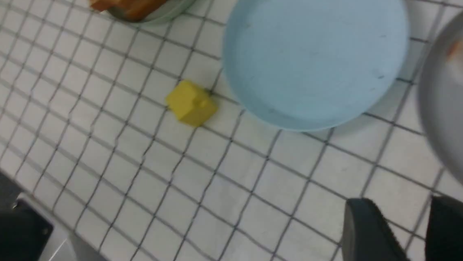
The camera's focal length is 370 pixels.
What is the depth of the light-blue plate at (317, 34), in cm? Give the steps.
Physical span ≈ 18.5 cm
Opposite edges: (222, 56), (405, 56)
Span in the image = 405 − 222 = 183 px
Distance = focal length × physical span ÷ span in the image = 370 × 18.5 ÷ 183 = 37.4 cm
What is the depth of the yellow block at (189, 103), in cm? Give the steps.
Physical span ≈ 4.8 cm
Opposite edges: (174, 88), (206, 120)
Span in the image = √((206 − 174)² + (120 − 88)²) = 45 px
Distance = focal length × physical span ÷ span in the image = 370 × 4.8 ÷ 45 = 39.5 cm
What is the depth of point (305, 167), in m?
0.356
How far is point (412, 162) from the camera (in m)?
0.317
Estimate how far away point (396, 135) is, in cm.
32.7
